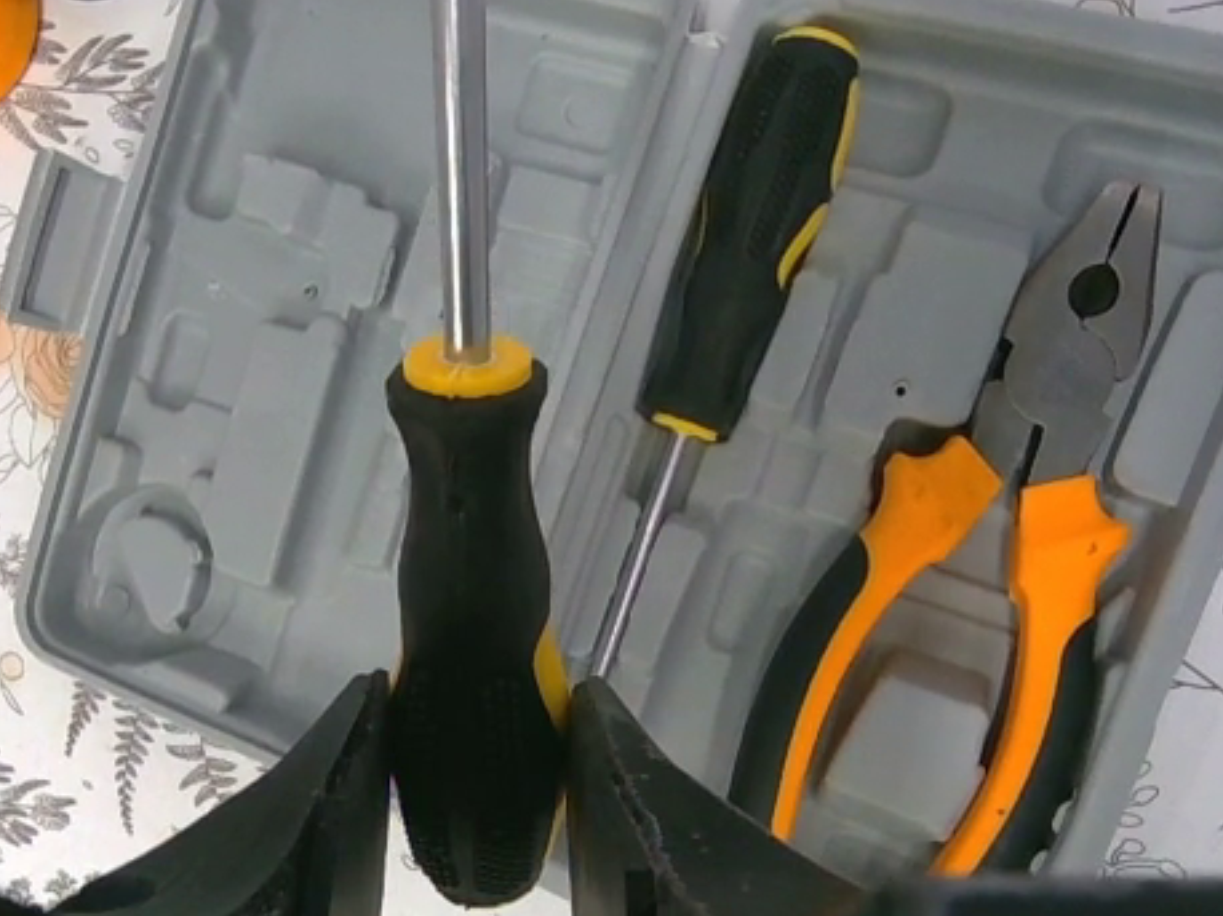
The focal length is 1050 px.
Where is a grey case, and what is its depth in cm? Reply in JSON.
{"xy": [247, 287], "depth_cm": 26.0}
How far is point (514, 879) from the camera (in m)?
0.142
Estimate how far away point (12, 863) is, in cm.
29.9
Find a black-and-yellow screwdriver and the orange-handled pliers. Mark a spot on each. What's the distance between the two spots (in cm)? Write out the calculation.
Black-and-yellow screwdriver: pixel (781, 153), depth: about 20.6 cm
Orange-handled pliers: pixel (1077, 327), depth: about 19.8 cm
Offset across the image: about 6.5 cm
Depth offset = 20.6 - 19.8 = 0.8 cm
Straight-line distance = sqrt(offset across the image^2 + depth offset^2) = sqrt(6.5^2 + 0.8^2) = 6.5 cm
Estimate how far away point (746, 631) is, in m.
0.230
